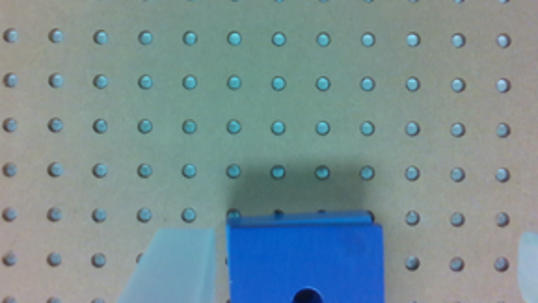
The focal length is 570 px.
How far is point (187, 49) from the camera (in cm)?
32.7
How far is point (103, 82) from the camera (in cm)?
32.9
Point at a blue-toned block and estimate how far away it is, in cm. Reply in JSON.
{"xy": [300, 268], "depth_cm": 29.8}
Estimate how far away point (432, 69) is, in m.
0.327
